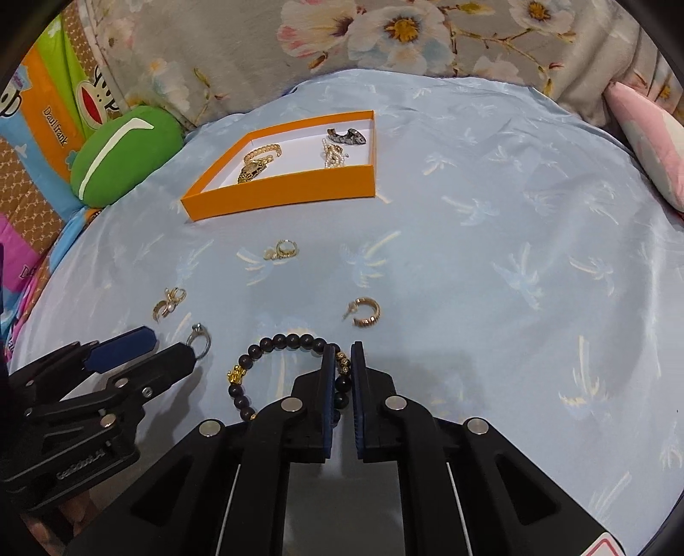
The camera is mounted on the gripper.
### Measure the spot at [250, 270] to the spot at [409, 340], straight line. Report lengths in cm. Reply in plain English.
About 12.5 centimetres, straight-line.

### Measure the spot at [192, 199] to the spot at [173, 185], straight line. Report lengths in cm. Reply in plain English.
About 20.6 centimetres, straight-line.

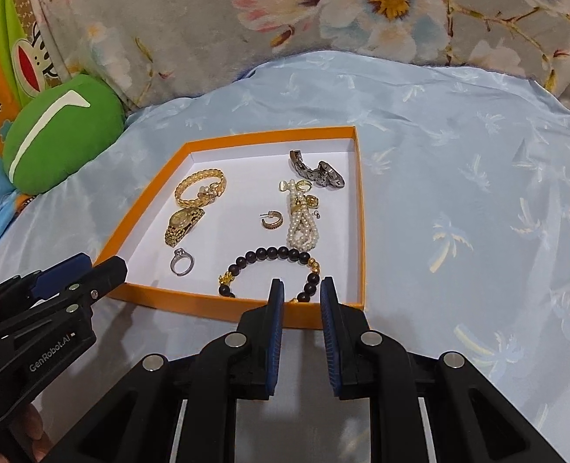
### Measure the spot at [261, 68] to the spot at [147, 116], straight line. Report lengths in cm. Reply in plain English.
About 26.3 centimetres, straight-line.

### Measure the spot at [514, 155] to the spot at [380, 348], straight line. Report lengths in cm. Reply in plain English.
About 29.4 centimetres, straight-line.

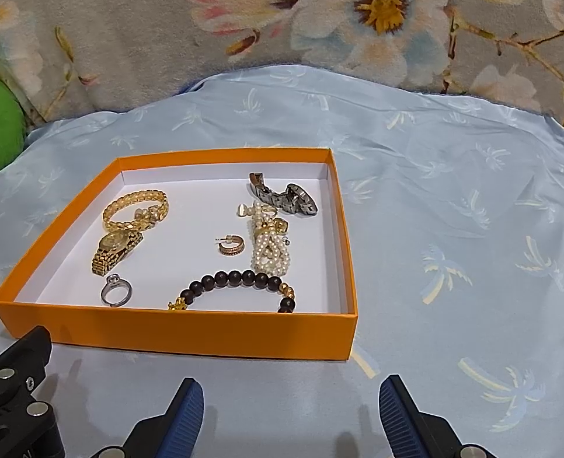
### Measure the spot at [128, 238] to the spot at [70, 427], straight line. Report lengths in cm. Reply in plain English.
About 13.8 centimetres, straight-line.

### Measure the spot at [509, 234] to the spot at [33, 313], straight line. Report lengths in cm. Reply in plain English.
About 33.7 centimetres, straight-line.

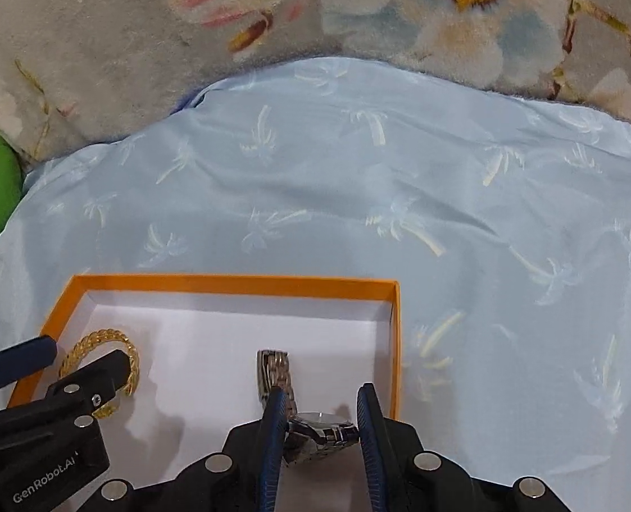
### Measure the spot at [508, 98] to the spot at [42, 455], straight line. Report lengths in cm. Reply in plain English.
About 38.4 centimetres, straight-line.

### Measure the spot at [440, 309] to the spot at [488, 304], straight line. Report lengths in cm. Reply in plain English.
About 2.8 centimetres, straight-line.

